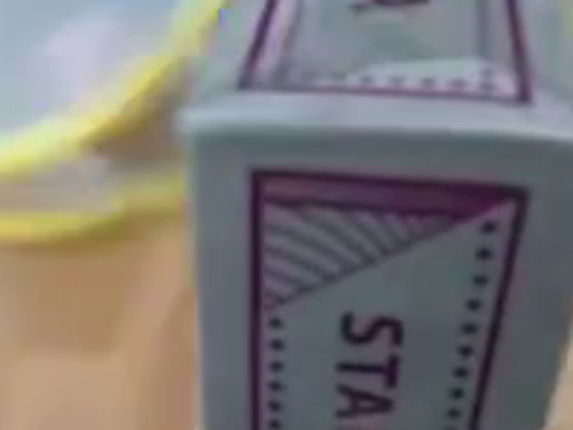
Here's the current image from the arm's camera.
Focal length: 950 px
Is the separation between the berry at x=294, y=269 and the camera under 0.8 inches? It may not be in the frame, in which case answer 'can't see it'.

can't see it

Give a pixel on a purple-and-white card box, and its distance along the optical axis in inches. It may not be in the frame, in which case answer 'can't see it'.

x=385, y=254, 1.9 inches

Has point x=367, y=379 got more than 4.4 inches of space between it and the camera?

No.

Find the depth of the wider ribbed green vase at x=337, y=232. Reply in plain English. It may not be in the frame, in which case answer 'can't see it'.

can't see it

